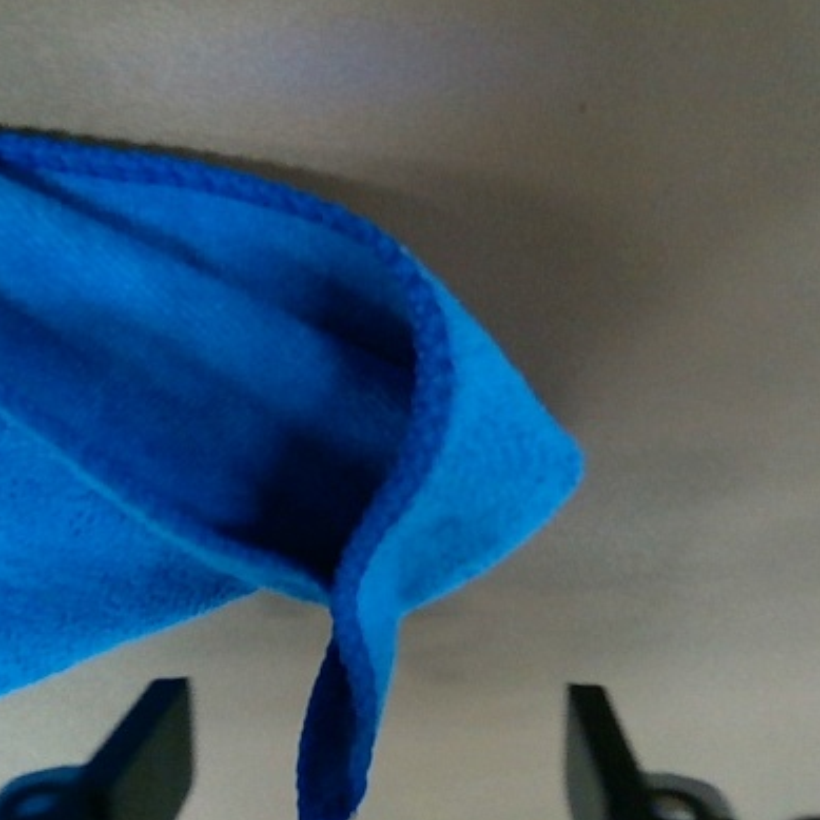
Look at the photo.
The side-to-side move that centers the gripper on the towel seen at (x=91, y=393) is 5 centimetres to the left.
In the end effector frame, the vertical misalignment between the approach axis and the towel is 7 centimetres up.
